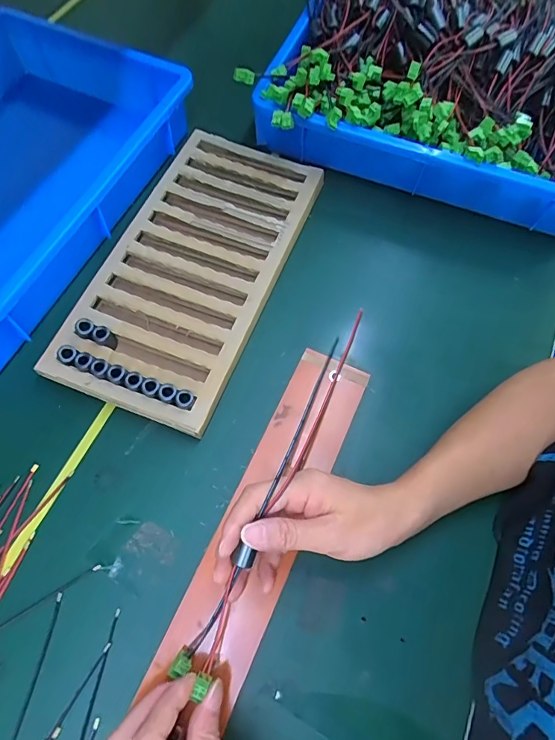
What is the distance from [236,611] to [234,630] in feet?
0.05

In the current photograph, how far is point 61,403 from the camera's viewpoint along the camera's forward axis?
1.425 feet

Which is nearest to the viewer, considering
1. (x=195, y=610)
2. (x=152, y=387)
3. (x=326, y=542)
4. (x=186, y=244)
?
(x=326, y=542)

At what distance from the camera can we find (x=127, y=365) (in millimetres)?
432

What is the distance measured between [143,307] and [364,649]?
1.211ft

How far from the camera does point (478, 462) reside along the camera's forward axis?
1.219ft

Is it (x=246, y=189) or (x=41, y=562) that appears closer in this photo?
(x=41, y=562)

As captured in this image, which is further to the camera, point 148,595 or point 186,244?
point 186,244

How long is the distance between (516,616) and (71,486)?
38.4cm

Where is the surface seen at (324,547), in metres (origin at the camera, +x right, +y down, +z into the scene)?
(0.034, 0.128, 0.322)

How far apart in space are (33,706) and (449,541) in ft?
1.18

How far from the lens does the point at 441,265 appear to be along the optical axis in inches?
20.29

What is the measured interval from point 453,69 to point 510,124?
0.286ft

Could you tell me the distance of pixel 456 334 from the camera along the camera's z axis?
1.601 ft

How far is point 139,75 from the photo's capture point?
20.71 inches

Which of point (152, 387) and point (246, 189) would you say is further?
point (246, 189)

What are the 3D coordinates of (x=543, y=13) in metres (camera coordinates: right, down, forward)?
(0.294, -0.395, 0.492)

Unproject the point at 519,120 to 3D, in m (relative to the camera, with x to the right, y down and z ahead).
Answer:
(0.261, -0.269, 0.480)

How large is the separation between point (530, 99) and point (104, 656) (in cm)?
74.1

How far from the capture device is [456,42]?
0.48 metres

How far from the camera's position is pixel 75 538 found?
38.8 cm

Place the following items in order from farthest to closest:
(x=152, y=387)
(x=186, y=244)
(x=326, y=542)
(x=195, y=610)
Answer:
(x=186, y=244)
(x=152, y=387)
(x=195, y=610)
(x=326, y=542)

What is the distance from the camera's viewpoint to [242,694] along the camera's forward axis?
0.35m
